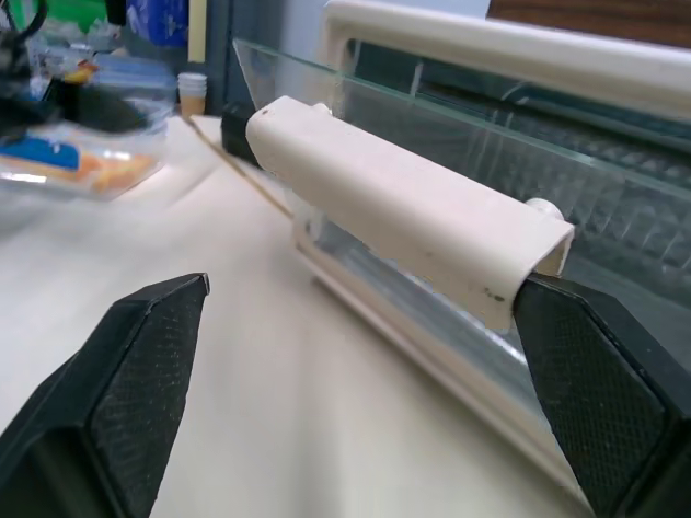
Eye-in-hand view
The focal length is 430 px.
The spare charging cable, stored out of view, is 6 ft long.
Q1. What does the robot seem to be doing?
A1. Opening or closing a toaster oven door

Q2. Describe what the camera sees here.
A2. Two black gripper fingers are close to a cream-colored handle on a glass-fronted appliance door, which sits on a white surface with some packages and paper cups in the background.

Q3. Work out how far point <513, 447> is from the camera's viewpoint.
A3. Approx. 21.9 centimetres.

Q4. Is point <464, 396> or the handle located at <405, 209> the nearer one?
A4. The handle located at <405, 209>.

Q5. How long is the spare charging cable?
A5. The spare charging cable is 6 ft long.

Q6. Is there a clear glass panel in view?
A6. Yes, there's a clear glass panel on the right.

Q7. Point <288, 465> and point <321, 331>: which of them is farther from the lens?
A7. Point <321, 331>.

